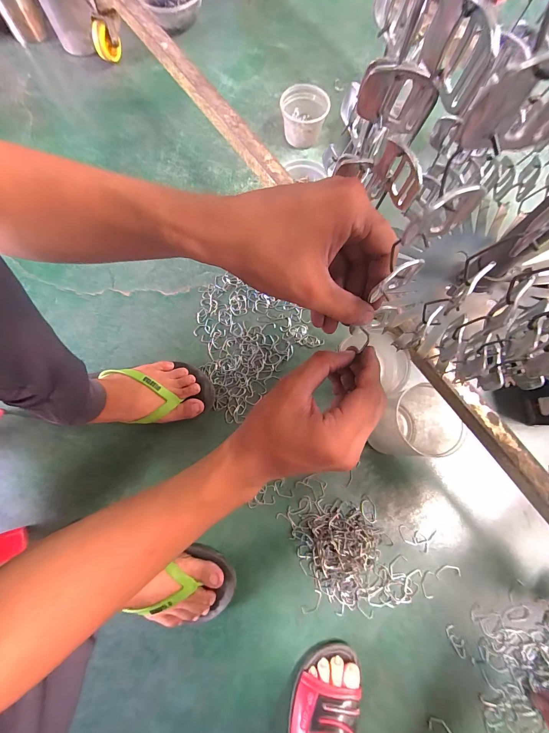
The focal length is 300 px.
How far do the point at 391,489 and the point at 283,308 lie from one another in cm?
38.3

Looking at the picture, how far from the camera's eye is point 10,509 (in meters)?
0.503

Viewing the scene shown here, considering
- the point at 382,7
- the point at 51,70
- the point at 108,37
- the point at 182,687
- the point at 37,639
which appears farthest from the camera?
the point at 51,70

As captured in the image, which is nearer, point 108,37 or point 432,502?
point 432,502

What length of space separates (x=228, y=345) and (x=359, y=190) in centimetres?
42.5

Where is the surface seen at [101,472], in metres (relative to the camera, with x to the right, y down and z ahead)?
(-0.299, 0.182, 0.519)

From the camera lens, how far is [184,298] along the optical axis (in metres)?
0.595

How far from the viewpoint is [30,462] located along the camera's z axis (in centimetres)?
51.9

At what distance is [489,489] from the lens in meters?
0.554

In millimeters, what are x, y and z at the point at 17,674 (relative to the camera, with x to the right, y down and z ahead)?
(-174, 209, 204)

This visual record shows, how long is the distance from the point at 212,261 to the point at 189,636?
0.566 m

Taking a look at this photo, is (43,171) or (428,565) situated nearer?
(43,171)

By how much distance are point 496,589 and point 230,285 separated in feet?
2.307

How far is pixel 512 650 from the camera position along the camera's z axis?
471mm

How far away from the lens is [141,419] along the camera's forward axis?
495mm

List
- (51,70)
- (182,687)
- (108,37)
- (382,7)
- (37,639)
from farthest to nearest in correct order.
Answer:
(51,70)
(108,37)
(182,687)
(37,639)
(382,7)

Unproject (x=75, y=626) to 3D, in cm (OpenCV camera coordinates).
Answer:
(-14.4, 18.8, 21.8)

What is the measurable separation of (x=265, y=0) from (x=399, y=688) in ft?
4.971

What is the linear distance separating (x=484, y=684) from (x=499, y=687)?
0.021m

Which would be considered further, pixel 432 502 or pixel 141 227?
pixel 432 502

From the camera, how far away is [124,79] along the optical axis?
0.729m

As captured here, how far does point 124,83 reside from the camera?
28.79 inches

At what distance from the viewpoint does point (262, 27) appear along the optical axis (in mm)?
788
